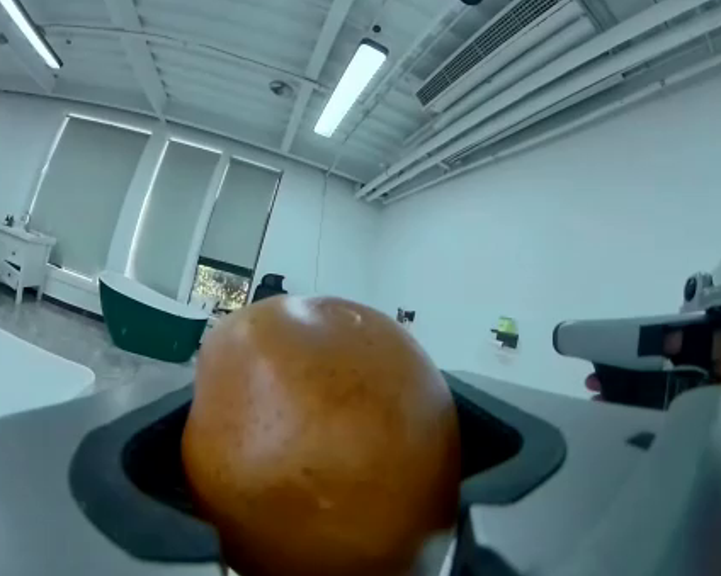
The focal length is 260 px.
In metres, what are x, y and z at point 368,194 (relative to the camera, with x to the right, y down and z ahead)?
(0.126, -1.319, 3.480)

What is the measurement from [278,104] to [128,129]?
2.150m

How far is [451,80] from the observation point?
1.364m

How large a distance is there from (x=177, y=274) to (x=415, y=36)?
3370 millimetres

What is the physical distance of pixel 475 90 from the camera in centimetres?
143.4

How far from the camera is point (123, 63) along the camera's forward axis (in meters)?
1.344

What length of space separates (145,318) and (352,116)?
2856mm

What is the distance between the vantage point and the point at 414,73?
1.588 m

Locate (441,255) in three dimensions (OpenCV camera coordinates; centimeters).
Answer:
(77.1, -29.6, 240.5)

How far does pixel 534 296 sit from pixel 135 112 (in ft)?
15.426

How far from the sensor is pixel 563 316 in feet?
4.433

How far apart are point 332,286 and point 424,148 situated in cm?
204.3

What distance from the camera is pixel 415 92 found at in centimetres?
161.6

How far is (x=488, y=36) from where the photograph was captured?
1.004 metres

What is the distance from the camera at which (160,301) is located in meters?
2.167

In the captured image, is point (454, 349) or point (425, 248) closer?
point (454, 349)

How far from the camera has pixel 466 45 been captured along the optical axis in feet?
3.673

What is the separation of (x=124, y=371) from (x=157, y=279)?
137.5 cm

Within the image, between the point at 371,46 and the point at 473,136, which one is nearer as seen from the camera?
the point at 371,46

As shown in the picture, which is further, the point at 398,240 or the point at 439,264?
the point at 398,240

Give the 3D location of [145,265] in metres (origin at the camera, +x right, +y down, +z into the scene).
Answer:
(-2.602, -0.201, 2.492)
